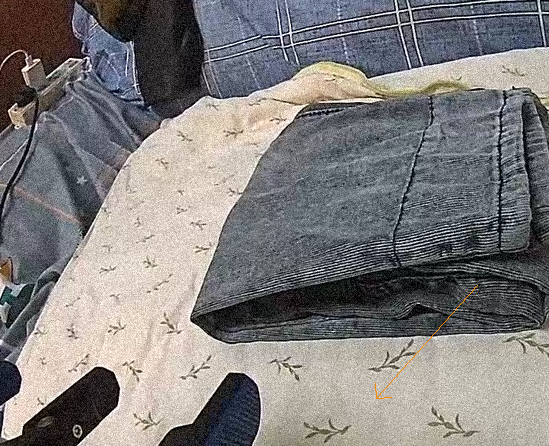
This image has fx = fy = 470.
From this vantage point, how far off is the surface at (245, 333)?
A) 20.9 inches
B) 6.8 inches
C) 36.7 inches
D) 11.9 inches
D)

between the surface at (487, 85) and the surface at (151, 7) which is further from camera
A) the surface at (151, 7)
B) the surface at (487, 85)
A)

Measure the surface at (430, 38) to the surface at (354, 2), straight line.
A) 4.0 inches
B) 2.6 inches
A)

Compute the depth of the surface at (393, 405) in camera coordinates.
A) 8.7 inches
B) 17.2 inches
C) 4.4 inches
A)

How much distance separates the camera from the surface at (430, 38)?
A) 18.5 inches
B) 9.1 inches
A)

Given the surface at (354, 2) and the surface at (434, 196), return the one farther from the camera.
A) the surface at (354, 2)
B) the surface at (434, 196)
A)

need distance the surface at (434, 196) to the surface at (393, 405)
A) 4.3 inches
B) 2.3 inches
A)

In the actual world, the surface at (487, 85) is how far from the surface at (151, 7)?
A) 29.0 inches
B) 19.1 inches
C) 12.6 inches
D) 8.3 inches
B)

